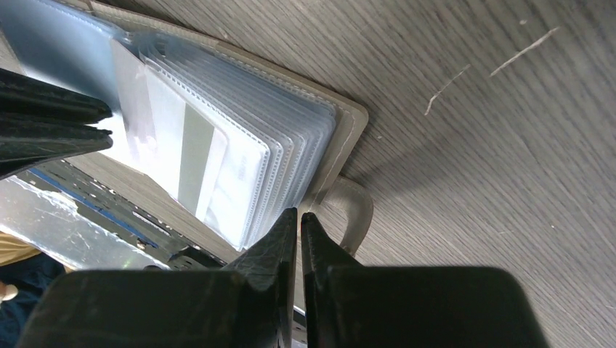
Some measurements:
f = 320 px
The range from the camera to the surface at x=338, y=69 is 0.100 metres.
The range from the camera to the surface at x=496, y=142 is 0.100 metres.
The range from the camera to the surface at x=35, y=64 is 0.132 metres.
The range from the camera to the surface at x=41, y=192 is 0.310 metres.
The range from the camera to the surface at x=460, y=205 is 0.126 metres.
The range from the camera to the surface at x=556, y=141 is 0.092 metres.
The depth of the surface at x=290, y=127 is 0.099 metres.
